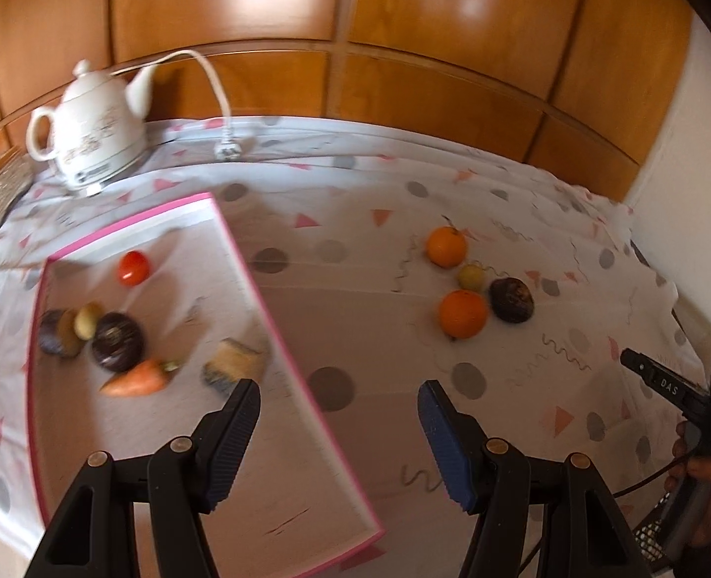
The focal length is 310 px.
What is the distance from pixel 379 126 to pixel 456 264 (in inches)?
11.18

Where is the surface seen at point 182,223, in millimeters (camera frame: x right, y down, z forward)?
(-162, -64, 250)

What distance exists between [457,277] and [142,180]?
14.51 inches

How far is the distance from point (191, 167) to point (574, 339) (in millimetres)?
459

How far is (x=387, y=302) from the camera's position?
0.240 m

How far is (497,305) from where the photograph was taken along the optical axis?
9.97 inches

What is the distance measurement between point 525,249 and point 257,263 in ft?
1.030

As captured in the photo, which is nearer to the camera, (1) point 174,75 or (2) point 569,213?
(1) point 174,75

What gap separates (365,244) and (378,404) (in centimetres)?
15.1

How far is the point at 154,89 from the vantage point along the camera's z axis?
1.090 feet

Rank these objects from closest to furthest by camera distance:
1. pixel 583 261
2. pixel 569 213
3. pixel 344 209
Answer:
1. pixel 344 209
2. pixel 583 261
3. pixel 569 213

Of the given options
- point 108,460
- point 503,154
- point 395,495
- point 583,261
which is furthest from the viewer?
point 503,154

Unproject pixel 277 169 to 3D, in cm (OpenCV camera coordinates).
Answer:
(-8.6, -13.6, 31.9)

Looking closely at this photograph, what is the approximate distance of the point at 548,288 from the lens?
299 mm

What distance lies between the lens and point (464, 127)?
1.466 feet

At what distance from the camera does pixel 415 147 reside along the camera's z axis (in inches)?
16.76

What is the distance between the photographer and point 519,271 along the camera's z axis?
30.6 centimetres

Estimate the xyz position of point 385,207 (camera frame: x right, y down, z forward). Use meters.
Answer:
(0.033, -0.090, 0.327)

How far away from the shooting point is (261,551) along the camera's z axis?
10.9cm

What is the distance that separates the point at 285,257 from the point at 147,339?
130 millimetres

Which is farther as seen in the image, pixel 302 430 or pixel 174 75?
pixel 174 75

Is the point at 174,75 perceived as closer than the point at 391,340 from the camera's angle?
No

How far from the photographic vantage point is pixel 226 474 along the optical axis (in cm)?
6.9
